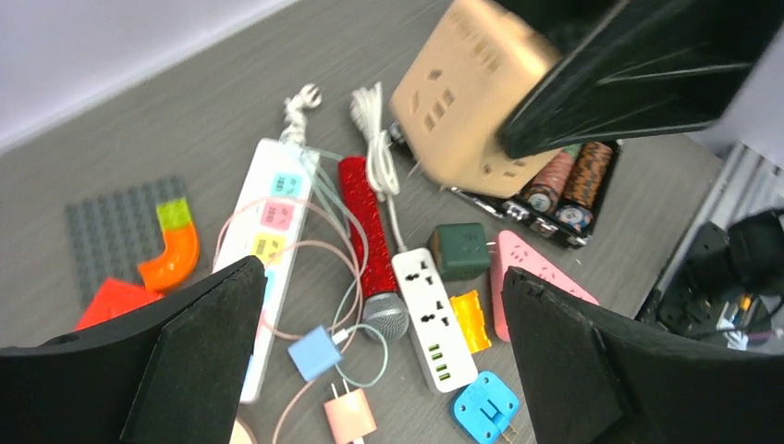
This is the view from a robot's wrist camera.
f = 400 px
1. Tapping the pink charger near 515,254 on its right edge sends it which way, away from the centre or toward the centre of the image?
Toward the centre
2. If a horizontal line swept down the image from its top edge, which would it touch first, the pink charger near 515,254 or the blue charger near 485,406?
The pink charger
